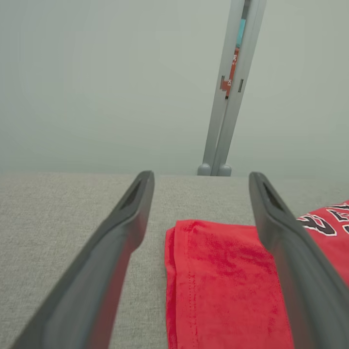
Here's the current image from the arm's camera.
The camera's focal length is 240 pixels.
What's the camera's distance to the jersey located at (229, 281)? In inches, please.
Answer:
9in.
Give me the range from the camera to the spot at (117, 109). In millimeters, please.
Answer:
615mm.
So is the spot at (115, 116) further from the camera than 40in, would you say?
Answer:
No.
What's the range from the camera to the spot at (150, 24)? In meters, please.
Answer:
0.52m.
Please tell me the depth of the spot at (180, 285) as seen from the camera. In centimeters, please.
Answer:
21cm.
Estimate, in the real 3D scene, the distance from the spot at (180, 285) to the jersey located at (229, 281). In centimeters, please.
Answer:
5cm.
